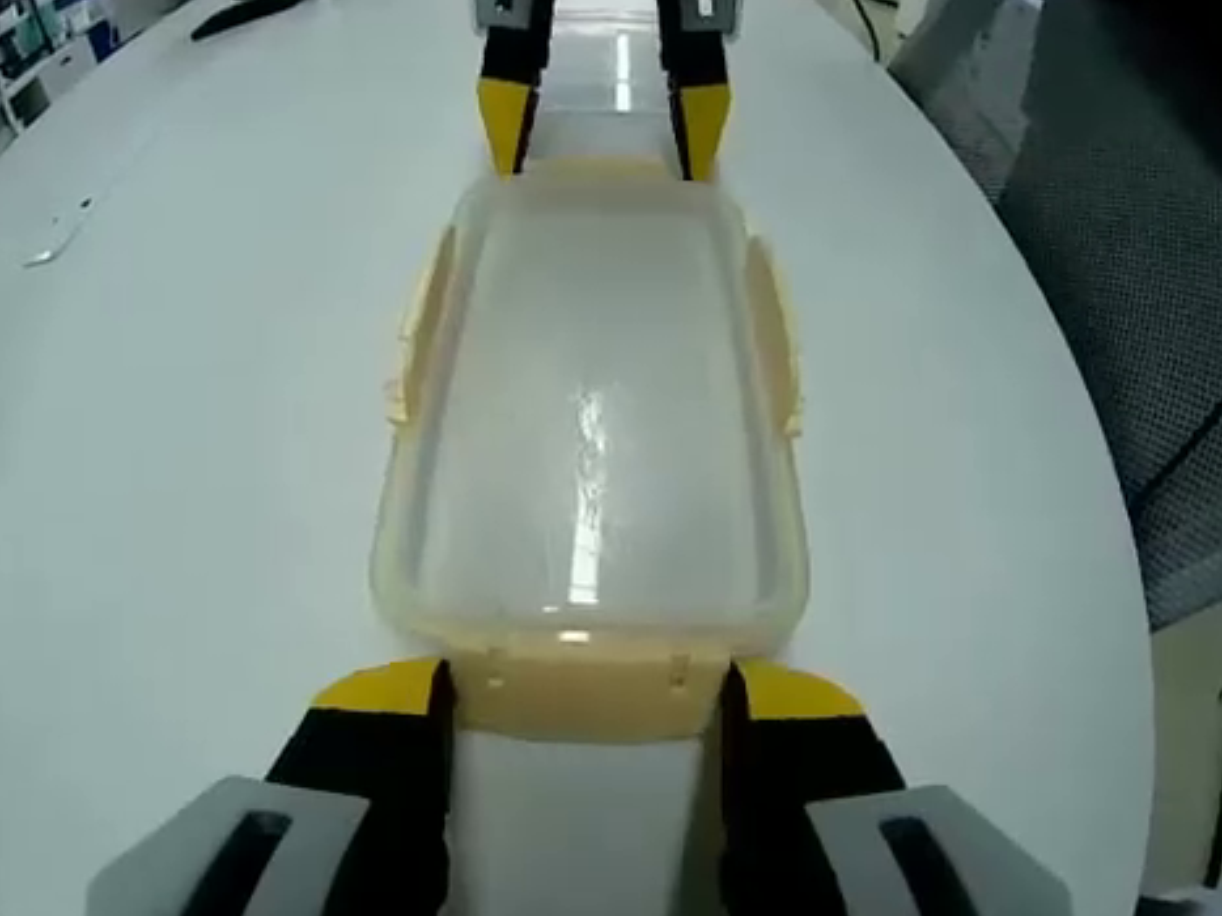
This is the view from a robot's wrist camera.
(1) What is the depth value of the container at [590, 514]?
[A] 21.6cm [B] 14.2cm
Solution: B
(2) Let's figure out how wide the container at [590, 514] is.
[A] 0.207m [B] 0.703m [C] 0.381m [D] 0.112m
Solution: D
